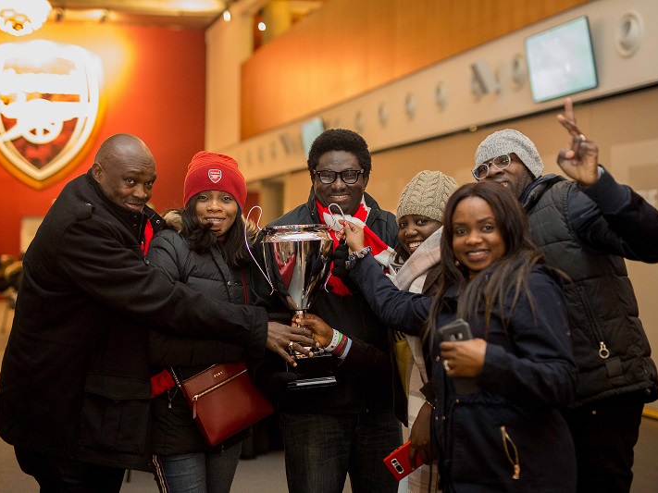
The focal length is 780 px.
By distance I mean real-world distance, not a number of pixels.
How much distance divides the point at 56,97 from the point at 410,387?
1554 centimetres

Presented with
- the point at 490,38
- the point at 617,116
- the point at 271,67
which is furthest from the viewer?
the point at 271,67

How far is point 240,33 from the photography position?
50.8ft

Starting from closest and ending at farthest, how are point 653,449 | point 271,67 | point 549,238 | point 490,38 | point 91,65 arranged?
point 549,238 < point 653,449 < point 490,38 < point 271,67 < point 91,65

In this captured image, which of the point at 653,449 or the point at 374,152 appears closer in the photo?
the point at 653,449

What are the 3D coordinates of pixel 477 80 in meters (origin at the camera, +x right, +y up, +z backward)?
(1.41, 1.58, -7.39)

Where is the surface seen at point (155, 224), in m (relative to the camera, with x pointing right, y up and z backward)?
(-0.54, 0.07, -2.43)

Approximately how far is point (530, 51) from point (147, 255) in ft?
16.7

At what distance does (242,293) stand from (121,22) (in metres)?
15.9

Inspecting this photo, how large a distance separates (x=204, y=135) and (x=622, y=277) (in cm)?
1617

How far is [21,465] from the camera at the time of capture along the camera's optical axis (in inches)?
93.8

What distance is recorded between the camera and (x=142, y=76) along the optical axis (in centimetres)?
1703

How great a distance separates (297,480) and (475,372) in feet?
2.99

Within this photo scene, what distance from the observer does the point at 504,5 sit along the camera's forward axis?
7.06 metres

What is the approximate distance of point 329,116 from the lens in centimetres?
1139

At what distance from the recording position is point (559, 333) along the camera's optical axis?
1700mm

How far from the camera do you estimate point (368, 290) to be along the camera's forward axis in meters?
2.19

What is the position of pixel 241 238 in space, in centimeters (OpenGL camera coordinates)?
(-27, 3, -243)

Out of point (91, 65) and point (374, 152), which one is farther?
point (91, 65)

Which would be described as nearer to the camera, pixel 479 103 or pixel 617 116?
pixel 617 116

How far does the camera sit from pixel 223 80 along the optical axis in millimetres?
16558

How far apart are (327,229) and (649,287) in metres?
4.02

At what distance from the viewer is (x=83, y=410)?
86.6 inches
